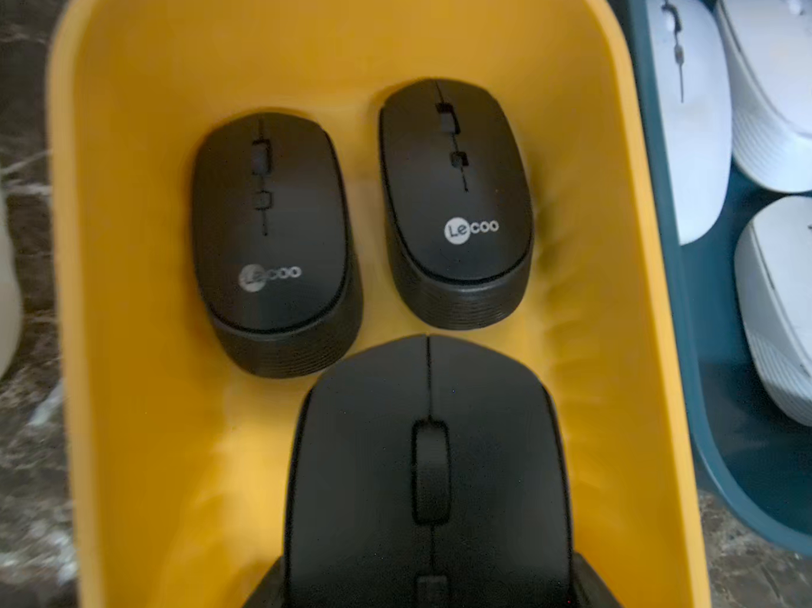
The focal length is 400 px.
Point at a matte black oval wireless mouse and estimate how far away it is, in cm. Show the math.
Location: (428, 488)
Opposite edges: (286, 521), (569, 521)
Apparent size = 569 - 286 = 283 px
Physical size ≈ 5.2 cm
Distance = focal length * physical size / apparent size = 400 * 5.2 / 283 = 7.3 cm
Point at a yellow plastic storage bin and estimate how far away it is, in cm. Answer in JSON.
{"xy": [139, 306], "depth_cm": 12.2}
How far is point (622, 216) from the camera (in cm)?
12.2
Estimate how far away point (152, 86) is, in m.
0.129
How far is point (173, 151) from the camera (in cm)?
14.4
